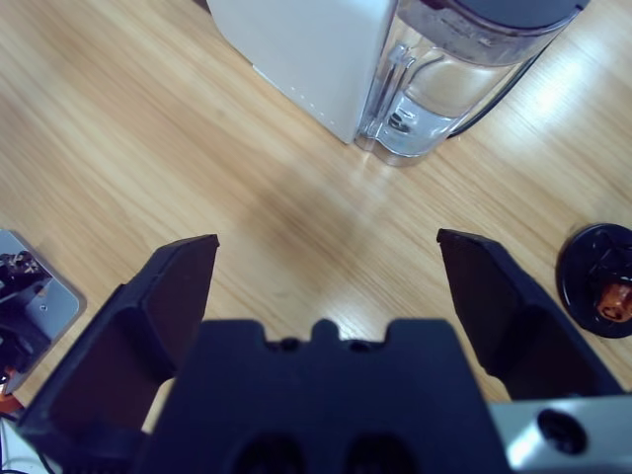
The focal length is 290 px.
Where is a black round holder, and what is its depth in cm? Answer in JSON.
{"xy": [595, 257], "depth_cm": 27.6}
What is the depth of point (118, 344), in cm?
6.9
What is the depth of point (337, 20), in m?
0.165
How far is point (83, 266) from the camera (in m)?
0.267
